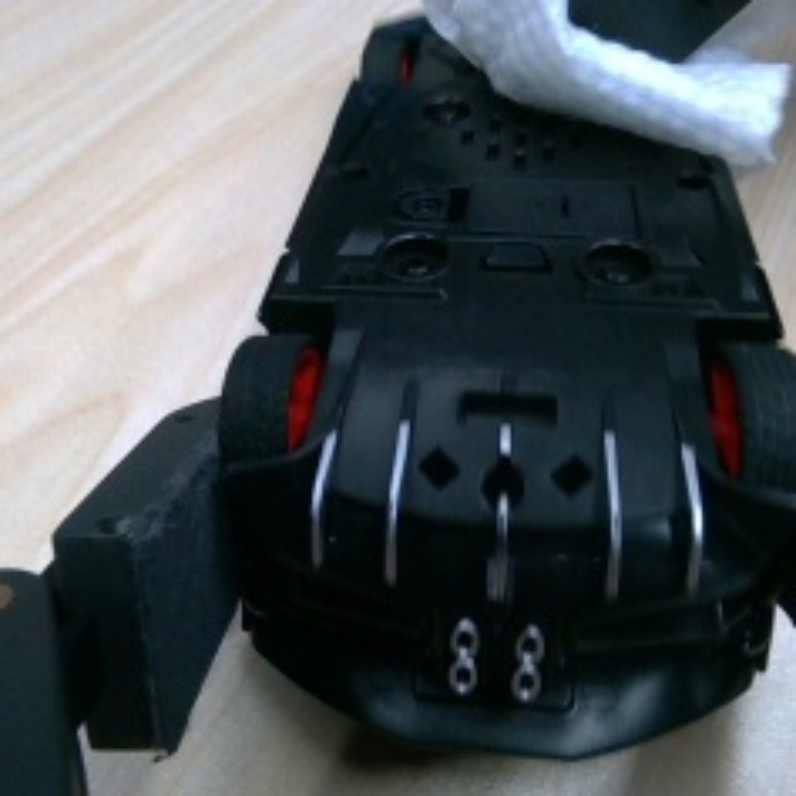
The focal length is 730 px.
gripper opening for the black toy car located at (518, 414) - 6.2 centimeters
